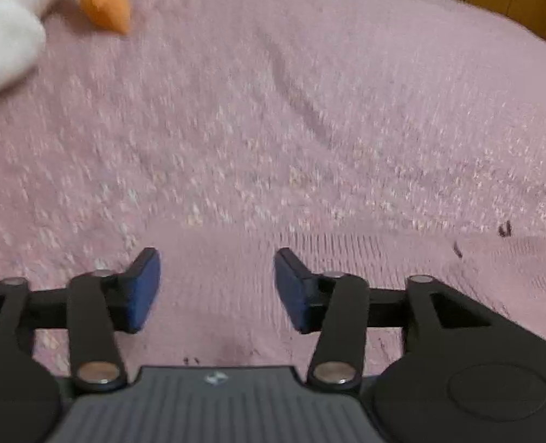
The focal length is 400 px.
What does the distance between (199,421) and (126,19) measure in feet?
1.887

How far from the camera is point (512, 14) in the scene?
6.289ft

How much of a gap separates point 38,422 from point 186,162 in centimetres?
29.1

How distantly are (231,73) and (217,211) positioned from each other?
234 millimetres

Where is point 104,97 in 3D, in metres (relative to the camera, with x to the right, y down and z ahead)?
(-0.170, -0.124, 0.372)

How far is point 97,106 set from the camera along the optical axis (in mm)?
357

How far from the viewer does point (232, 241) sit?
0.267 meters

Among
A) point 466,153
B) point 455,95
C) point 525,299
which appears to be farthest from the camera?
point 455,95

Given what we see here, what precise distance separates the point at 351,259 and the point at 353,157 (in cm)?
13.1

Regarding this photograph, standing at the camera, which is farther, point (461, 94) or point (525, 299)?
point (461, 94)

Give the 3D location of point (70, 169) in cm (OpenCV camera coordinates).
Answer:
(-15.9, -3.8, 28.9)

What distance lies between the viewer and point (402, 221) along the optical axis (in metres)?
0.323

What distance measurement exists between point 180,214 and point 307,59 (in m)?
0.341

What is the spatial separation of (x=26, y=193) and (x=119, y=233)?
0.084 meters

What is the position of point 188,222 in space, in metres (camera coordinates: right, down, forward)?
(-0.057, 0.001, 0.274)

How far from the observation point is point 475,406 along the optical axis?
55 mm

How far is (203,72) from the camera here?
445 mm

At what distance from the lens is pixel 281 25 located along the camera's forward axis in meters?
0.609

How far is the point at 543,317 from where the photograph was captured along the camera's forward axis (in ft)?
0.816

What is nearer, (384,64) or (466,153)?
(466,153)

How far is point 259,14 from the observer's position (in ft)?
2.085

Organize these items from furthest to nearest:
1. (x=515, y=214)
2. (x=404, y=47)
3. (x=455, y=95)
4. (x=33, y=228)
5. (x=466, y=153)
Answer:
1. (x=404, y=47)
2. (x=455, y=95)
3. (x=466, y=153)
4. (x=515, y=214)
5. (x=33, y=228)
